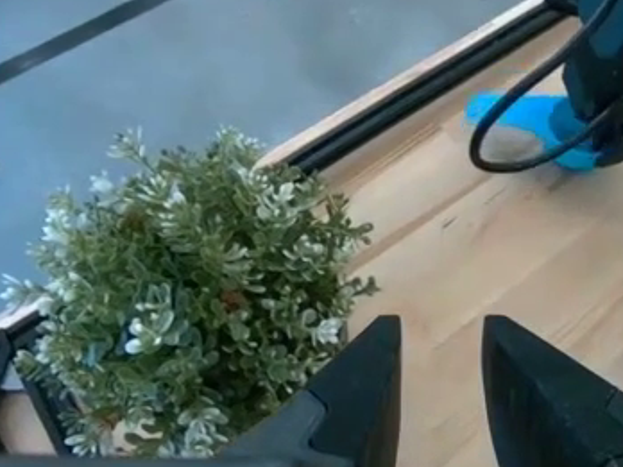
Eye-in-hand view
<question>distance from camera to the point at (217, 256) in inches?</question>
<answer>about 9.9 inches</answer>
<question>Find the depth of the point at (559, 29). I need it in inches.</question>
<answer>about 22.0 inches</answer>
<question>What's the z-distance of the point at (477, 249) from the camera in inches?</question>
<answer>about 18.4 inches</answer>
<question>Looking at this photo, what's the depth of the point at (128, 185) in inches?</question>
<answer>about 10.9 inches</answer>
